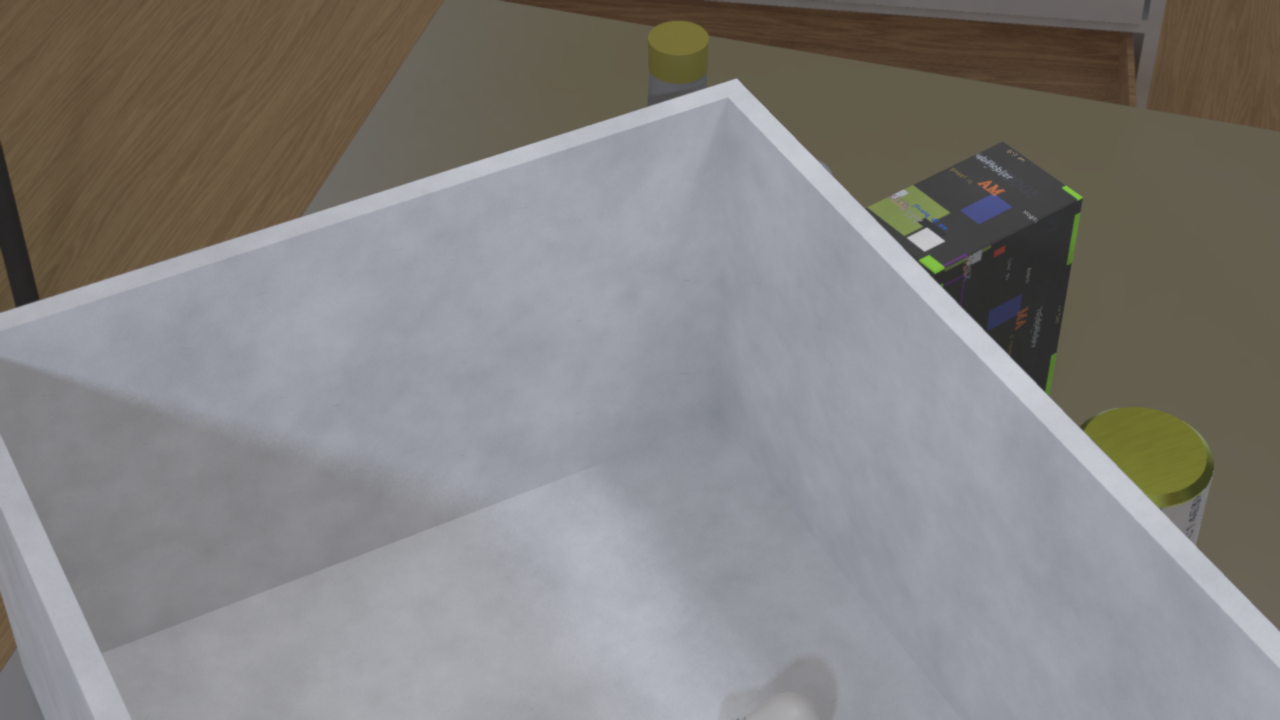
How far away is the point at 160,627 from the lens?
1.10 meters

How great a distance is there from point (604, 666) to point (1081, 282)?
0.41 meters

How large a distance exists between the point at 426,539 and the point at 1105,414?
354 millimetres

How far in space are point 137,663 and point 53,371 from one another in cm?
18.6

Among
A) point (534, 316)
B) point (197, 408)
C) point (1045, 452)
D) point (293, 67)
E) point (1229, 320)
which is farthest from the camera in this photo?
point (293, 67)

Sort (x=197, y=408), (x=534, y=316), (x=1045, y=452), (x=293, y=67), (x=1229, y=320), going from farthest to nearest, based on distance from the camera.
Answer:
(x=293, y=67) → (x=1229, y=320) → (x=534, y=316) → (x=197, y=408) → (x=1045, y=452)

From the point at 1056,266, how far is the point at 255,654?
1.479ft

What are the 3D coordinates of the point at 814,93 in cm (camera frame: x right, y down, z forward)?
(11.5, -17.5, 144.2)

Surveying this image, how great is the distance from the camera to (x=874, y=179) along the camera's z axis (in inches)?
54.11

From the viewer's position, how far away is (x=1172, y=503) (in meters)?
1.00

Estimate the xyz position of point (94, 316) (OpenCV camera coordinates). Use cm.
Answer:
(-23.8, -1.9, 95.9)

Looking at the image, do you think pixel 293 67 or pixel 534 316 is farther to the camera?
pixel 293 67

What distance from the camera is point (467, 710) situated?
1.06 m

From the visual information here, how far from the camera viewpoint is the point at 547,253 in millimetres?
1070

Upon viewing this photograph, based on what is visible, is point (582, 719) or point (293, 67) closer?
point (582, 719)

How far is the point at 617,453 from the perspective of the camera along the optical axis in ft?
3.90

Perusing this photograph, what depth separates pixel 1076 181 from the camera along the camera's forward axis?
137.3cm

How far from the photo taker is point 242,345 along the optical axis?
1011 millimetres

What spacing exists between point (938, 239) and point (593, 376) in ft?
0.63

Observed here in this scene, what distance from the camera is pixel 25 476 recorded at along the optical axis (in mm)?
996

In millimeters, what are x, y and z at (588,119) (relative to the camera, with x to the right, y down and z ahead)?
(-33, -156, 1422)

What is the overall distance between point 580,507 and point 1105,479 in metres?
0.36

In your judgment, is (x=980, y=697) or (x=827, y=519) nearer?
(x=980, y=697)
